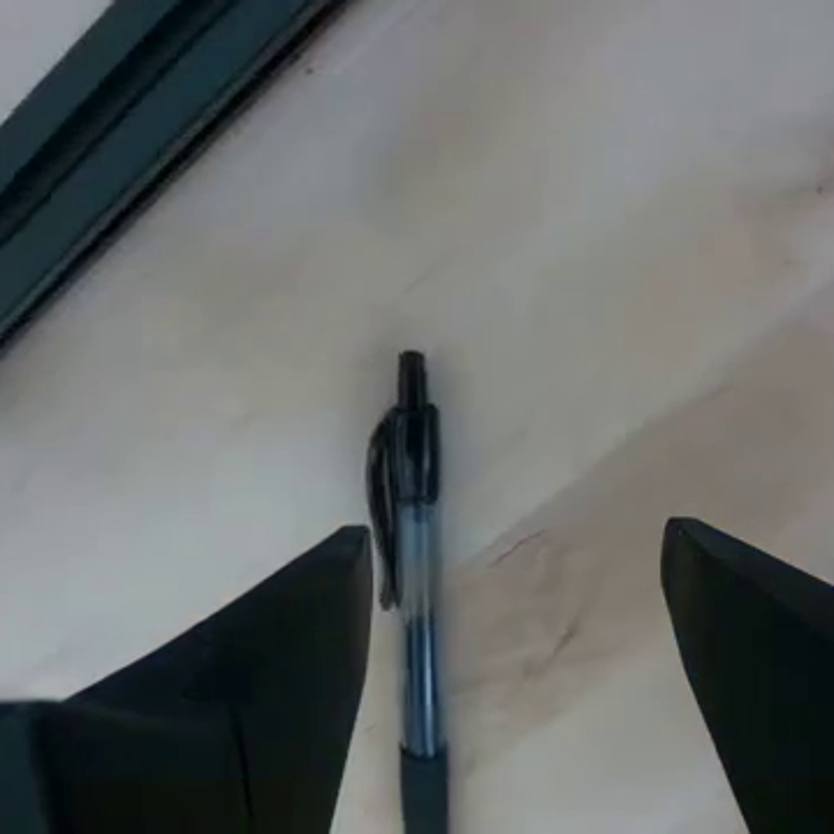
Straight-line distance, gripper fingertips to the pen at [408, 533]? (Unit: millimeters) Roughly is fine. 47
